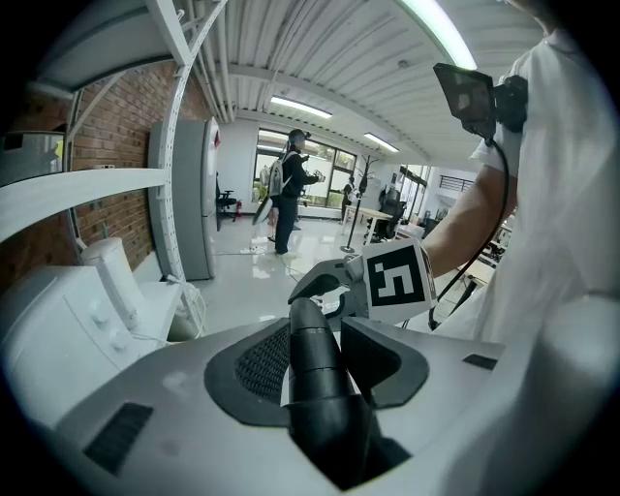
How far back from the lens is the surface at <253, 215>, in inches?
The depth is 156.4 inches.
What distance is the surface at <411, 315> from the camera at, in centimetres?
Looks like 11.3 centimetres.
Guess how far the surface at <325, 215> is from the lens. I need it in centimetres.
About 485.1 centimetres from the camera.
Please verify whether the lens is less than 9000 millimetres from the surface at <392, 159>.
yes
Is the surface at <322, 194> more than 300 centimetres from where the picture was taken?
yes
